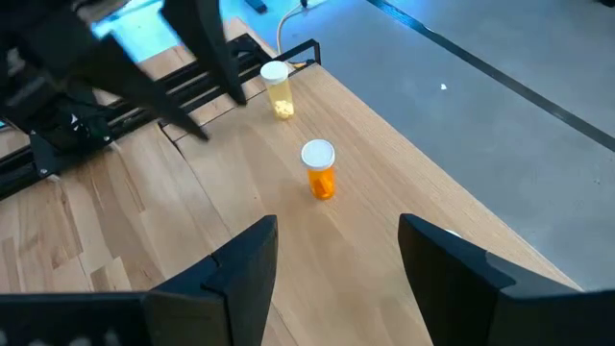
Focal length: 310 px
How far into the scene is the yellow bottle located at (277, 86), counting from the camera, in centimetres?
31 cm.
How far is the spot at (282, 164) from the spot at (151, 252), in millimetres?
262 mm.
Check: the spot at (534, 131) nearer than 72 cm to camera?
No.
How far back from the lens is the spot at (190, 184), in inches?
19 in.
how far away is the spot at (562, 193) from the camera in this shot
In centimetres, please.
132 cm.
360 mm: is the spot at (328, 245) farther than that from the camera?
No.
